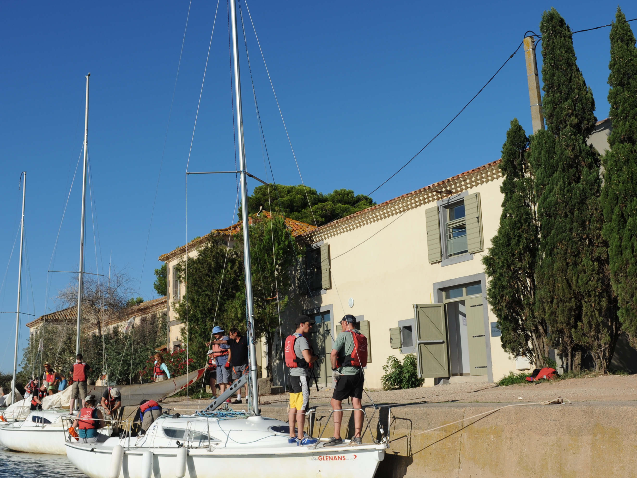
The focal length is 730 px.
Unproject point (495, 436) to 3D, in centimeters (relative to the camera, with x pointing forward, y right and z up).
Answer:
(976, 238, -265)

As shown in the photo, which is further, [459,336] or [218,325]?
[218,325]

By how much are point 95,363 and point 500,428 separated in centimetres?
2992

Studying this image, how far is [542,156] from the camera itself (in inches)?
621

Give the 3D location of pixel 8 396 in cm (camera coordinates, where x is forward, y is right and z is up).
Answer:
(3026, -1243, -631)

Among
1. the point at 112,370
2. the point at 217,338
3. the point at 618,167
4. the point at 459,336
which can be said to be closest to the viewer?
the point at 618,167

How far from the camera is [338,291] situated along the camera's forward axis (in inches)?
946

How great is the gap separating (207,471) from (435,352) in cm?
908

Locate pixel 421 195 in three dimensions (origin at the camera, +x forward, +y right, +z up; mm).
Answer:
(20385, 2882, 1228)

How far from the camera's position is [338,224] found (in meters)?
24.1

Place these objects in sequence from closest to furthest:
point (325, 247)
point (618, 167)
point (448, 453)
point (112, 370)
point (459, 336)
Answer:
point (448, 453) → point (618, 167) → point (459, 336) → point (325, 247) → point (112, 370)

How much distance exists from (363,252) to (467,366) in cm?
496

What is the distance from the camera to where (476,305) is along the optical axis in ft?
60.8

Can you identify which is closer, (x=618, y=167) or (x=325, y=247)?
(x=618, y=167)

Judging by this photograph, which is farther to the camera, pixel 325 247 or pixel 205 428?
pixel 325 247

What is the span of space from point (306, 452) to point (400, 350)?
1075 centimetres

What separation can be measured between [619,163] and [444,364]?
7607mm

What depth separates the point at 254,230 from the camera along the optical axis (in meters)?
24.7

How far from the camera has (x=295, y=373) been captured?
11.4 m

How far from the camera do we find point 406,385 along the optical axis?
19862 millimetres

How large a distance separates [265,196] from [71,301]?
1503 centimetres

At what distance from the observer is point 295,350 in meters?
11.2

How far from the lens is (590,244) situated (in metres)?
15.1
